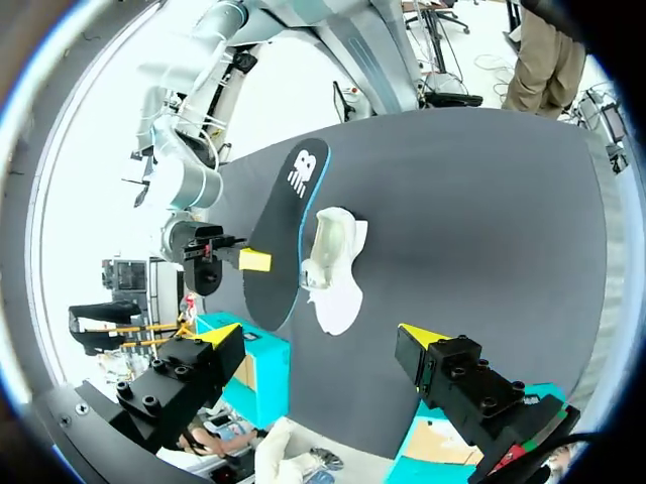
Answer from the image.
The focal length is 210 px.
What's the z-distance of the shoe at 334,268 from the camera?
approx. 0.410 metres
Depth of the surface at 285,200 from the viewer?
approx. 0.253 metres
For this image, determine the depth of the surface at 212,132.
approx. 2.650 metres
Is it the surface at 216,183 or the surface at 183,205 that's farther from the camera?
the surface at 216,183
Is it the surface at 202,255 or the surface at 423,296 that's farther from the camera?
the surface at 423,296
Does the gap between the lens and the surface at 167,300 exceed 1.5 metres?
yes
